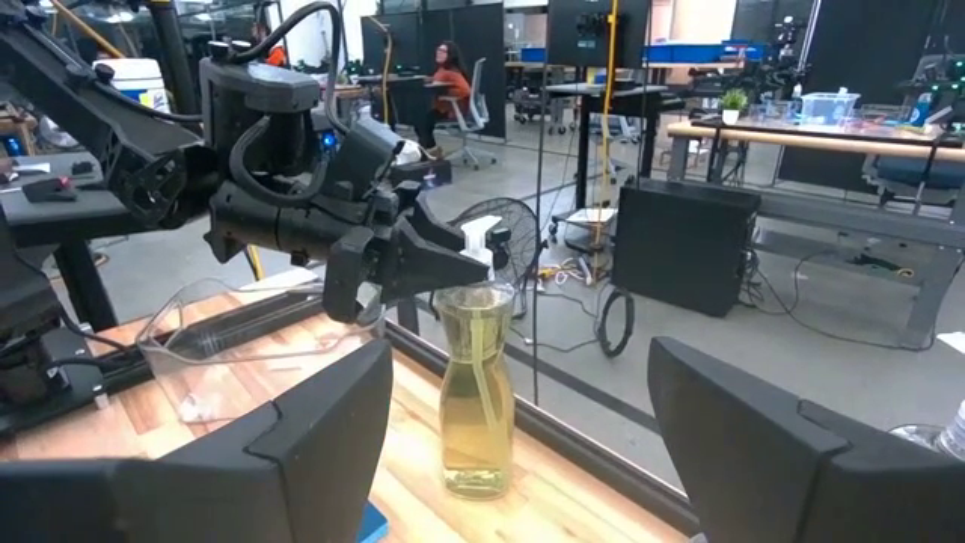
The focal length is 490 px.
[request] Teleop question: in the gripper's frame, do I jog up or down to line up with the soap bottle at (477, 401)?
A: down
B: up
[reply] A: down
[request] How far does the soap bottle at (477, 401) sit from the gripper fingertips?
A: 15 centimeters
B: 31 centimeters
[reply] B: 31 centimeters
